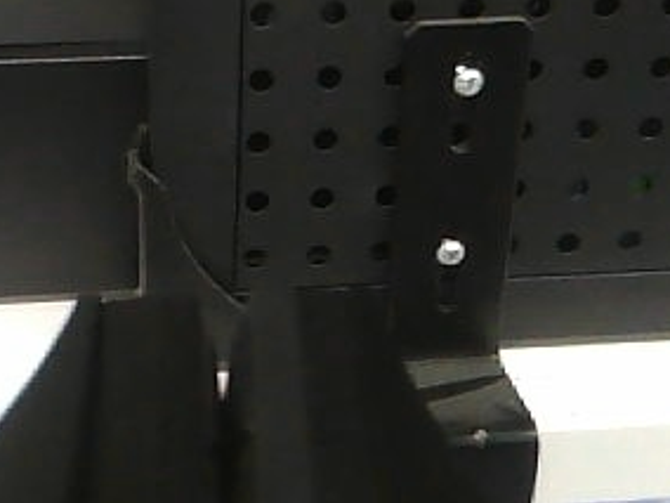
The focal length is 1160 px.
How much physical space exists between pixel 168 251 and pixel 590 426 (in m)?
0.11

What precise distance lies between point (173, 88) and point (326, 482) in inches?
7.29

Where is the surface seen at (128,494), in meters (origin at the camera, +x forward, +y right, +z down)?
(0.083, -0.014, 0.017)

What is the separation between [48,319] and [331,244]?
0.275ft

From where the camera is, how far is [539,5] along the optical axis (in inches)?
10.66

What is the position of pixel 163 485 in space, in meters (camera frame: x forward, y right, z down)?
(0.084, -0.012, 0.016)

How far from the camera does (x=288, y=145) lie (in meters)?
0.27

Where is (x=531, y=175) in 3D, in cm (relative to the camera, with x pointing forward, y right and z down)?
(29.1, 4.8, -1.9)

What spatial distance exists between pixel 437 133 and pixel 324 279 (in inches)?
1.88

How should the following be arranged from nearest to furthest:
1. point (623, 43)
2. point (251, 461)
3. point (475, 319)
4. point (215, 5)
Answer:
1. point (251, 461)
2. point (215, 5)
3. point (623, 43)
4. point (475, 319)

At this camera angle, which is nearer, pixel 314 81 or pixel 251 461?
pixel 251 461

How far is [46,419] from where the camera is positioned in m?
0.09

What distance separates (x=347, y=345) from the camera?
103mm

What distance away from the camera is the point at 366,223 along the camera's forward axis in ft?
0.95

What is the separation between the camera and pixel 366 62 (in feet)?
0.87

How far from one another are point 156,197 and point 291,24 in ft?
0.17

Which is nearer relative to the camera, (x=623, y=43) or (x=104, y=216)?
(x=623, y=43)

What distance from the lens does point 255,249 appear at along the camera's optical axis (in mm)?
286

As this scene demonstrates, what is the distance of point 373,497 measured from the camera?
0.08 m

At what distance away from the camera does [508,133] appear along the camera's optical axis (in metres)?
0.28

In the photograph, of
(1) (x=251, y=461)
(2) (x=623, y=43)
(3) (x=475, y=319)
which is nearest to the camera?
(1) (x=251, y=461)

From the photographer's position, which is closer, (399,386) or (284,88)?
(399,386)
